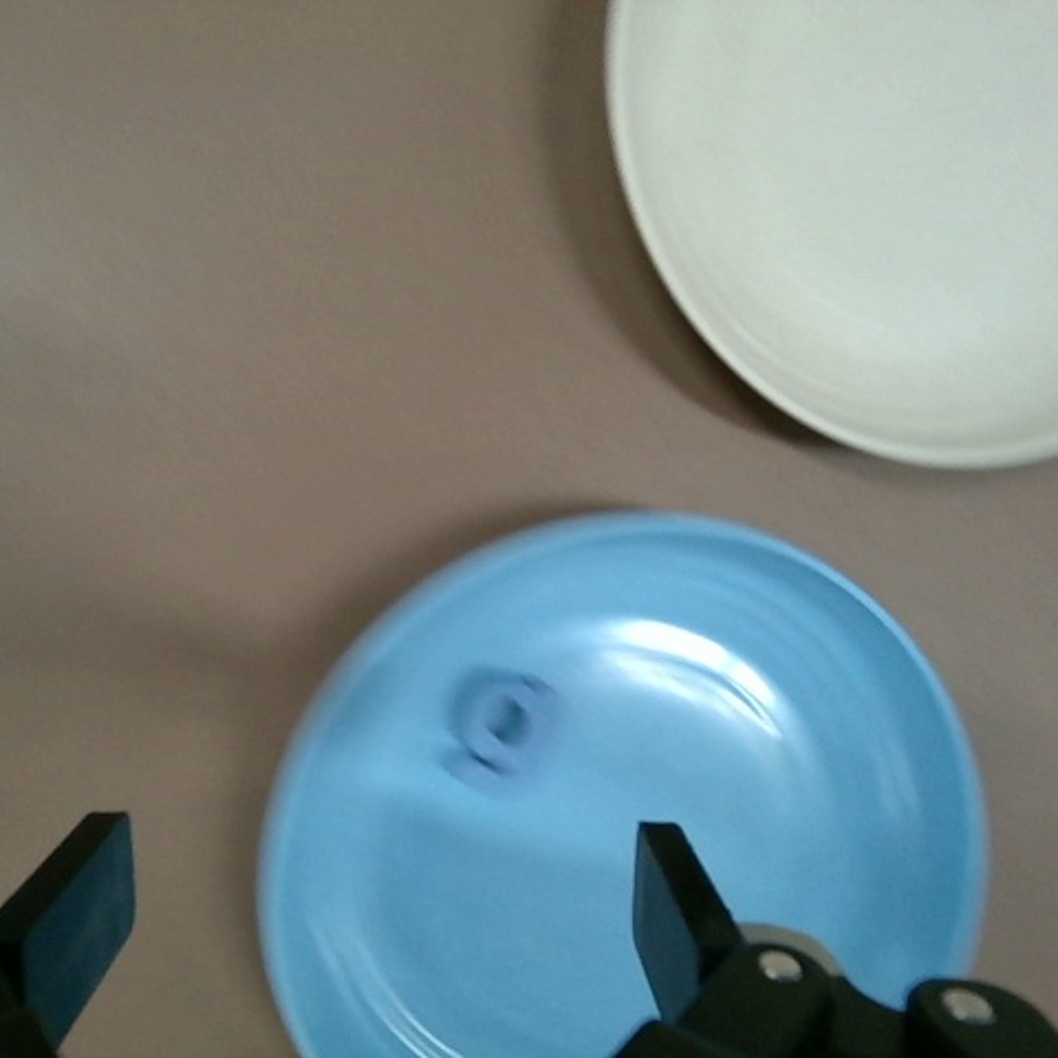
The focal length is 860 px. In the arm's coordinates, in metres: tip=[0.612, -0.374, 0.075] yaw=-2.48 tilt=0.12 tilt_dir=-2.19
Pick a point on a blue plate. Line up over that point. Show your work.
Blue plate: pixel (605, 673)
Going straight down, the gripper lands at: (371, 752)
Offset right in the image ≈ 0.067 m
Offset up in the image ≈ 0.019 m
Image right, in the arm's axes = (cos(yaw), sin(yaw)) = (cos(-2.48), sin(-2.48)) = (-0.789, -0.614)
Image up, in the arm's axes = (-sin(yaw), cos(yaw)) = (0.614, -0.789)
Move = offset right × image right + offset up × image up = 0.067 × (-0.789, -0.614) + 0.019 × (0.614, -0.789) = (-0.041, -0.056) m
Goal = tip + move = (0.612, -0.374) + (-0.041, -0.056) = (0.571, -0.430) m
Length of the move = √((-0.041)² + (-0.056)²) = 0.069 m
Lined up to begin with (within 0.02 m)? 0.069 ≥ 0.02, so no
